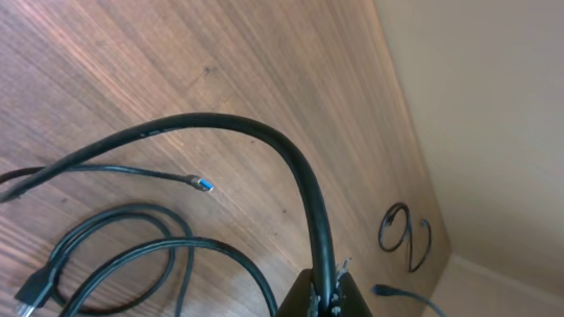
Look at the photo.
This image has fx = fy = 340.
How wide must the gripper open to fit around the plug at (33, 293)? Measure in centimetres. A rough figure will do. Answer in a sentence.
I'd estimate 2 cm.

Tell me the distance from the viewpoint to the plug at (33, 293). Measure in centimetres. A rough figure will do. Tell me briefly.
About 28 cm.

